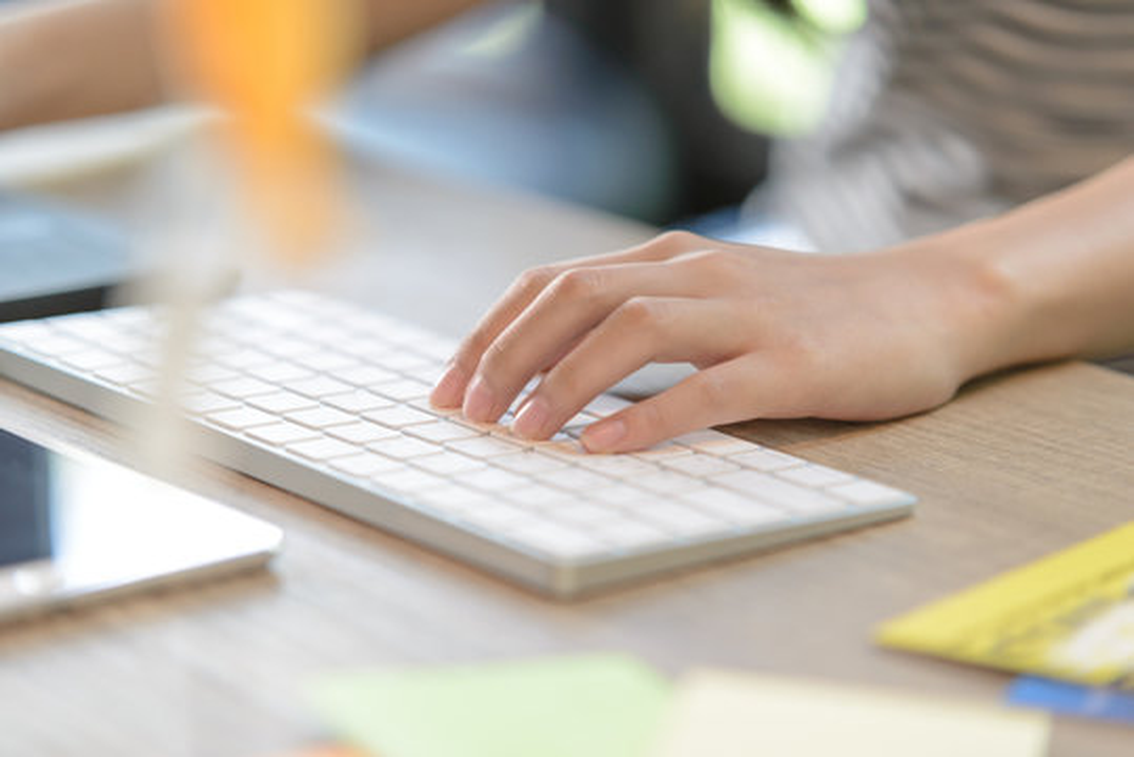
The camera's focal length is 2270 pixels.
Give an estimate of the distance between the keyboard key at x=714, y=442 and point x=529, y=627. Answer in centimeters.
11.5 centimeters

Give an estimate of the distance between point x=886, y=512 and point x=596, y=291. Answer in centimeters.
10.7 centimeters

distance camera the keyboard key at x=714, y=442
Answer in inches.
24.1 inches

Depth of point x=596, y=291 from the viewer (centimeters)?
62.9 centimeters

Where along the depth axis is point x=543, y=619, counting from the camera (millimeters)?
518 millimeters

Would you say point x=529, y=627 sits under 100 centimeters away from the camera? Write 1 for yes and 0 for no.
1

